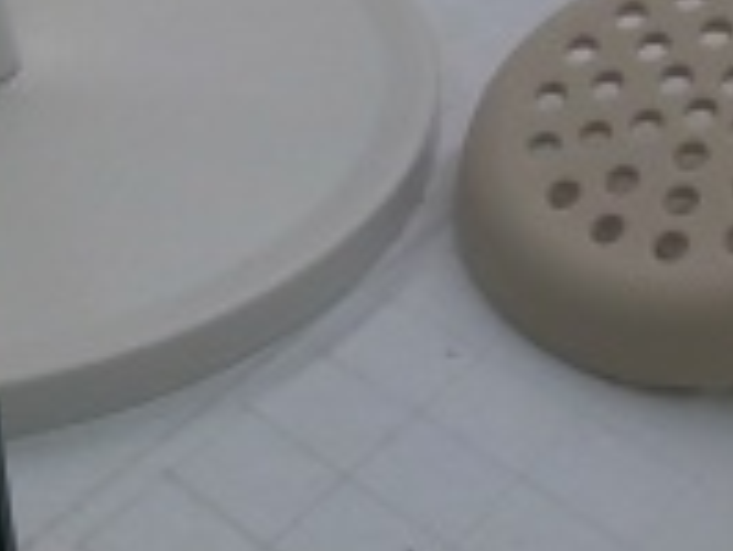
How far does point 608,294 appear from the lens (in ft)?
0.711

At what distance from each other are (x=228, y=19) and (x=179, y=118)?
0.142 ft

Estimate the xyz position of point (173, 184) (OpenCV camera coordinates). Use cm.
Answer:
(-3.9, -1.8, 25.3)

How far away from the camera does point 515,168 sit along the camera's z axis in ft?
0.779

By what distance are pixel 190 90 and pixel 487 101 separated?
71 millimetres

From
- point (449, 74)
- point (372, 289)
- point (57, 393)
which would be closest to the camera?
point (57, 393)

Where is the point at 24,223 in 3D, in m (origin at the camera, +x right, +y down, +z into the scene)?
(-0.067, -0.010, 0.245)

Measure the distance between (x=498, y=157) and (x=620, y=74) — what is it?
3.0 cm

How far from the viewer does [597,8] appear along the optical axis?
0.827 feet

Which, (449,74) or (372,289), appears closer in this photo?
(372,289)

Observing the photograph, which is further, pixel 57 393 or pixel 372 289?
pixel 372 289

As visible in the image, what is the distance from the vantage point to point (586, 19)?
0.826 feet

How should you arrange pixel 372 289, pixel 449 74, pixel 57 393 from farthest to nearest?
pixel 449 74 → pixel 372 289 → pixel 57 393

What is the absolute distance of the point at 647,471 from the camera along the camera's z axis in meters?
0.208

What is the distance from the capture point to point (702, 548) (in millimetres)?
196

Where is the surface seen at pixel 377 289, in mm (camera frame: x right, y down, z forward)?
(3, 3, 245)

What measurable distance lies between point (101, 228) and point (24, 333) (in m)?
0.031

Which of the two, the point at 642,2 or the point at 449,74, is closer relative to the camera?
the point at 642,2

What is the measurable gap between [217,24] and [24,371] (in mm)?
120

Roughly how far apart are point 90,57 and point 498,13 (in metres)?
0.108

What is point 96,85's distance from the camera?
0.922 ft

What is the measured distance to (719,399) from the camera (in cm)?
22.1

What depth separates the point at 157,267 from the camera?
235mm
